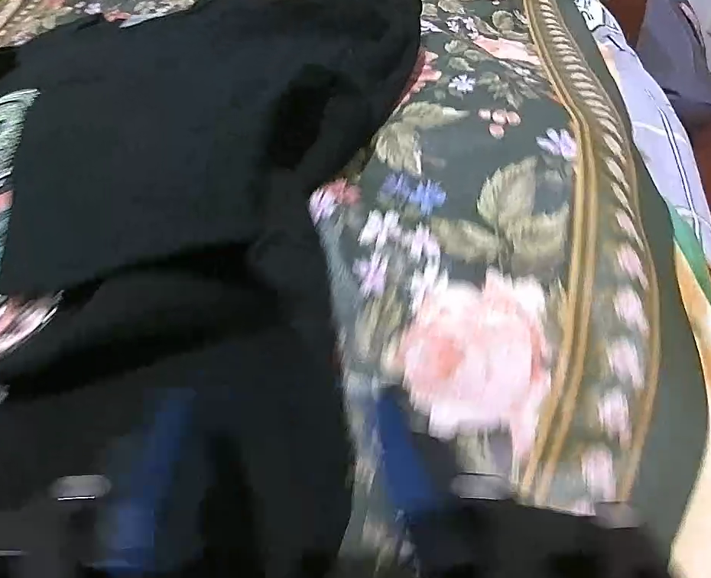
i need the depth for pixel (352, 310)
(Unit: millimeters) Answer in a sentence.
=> From the viewpoint of this photo, pixel (352, 310) is 162 mm away.
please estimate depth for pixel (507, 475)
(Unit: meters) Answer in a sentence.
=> The z-distance from the camera to pixel (507, 475) is 0.137 m.
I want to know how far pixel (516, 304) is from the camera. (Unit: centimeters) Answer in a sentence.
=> The z-distance from the camera to pixel (516, 304) is 15.6 cm.
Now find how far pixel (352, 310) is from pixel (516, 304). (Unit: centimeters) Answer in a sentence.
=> The distance separating pixel (516, 304) and pixel (352, 310) is roughly 5.7 cm.
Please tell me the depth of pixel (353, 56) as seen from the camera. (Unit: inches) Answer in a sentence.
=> The z-distance from the camera to pixel (353, 56) is 8.0 in.
